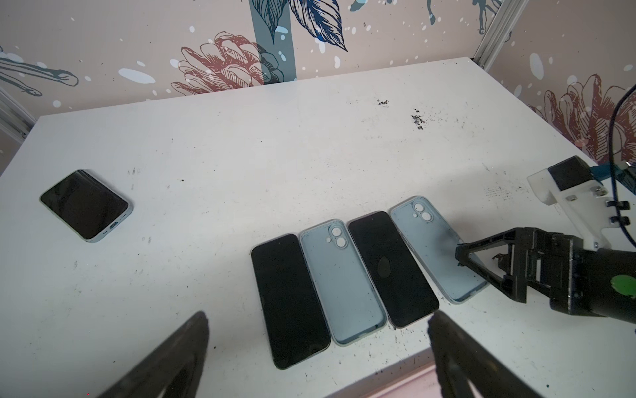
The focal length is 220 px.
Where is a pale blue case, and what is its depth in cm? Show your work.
Location: (352, 307)
Opposite edges: (317, 290), (366, 271)
Apparent span = sqrt((366 - 317)^2 + (290 - 271)^2) = 53 px
Physical span: about 7.3 cm
Depth = focal length * physical span / apparent span = 220 * 7.3 / 53 = 30.3 cm
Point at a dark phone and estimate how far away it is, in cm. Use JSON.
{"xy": [84, 203], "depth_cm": 36.7}
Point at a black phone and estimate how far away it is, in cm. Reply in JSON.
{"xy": [409, 299], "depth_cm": 29.6}
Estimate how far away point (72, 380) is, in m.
0.251
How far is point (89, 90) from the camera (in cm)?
50.3
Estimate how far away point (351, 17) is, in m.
0.535
